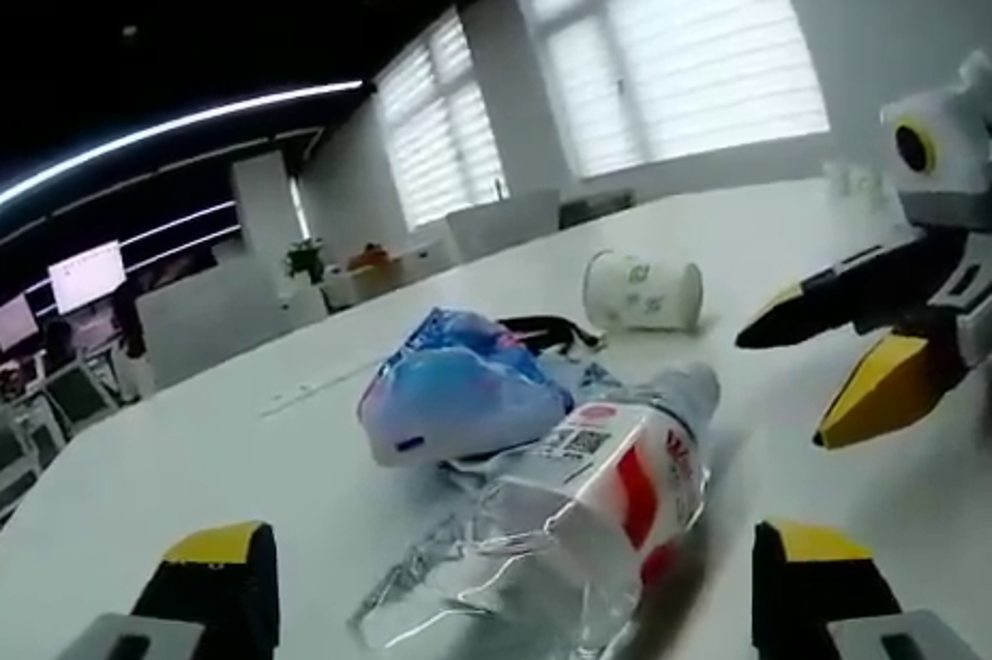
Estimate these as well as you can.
[request] Pretend the robot grabs the matt paper cup and brings it to the shiny blue plastic bag at pixel 455,393. Does the gripper carry it left or right in the frame?
[reply] left
[request] Does the matt paper cup span more than 0.03 m in width?
[reply] Yes.
[request] Answer farther or closer: relative to the camera, which way must the matt paper cup move to reach the shiny blue plastic bag at pixel 455,393?
[reply] closer
[request] Taking the matt paper cup as the starting point, is the shiny blue plastic bag at pixel 455,393 up or down in the frame?
[reply] down
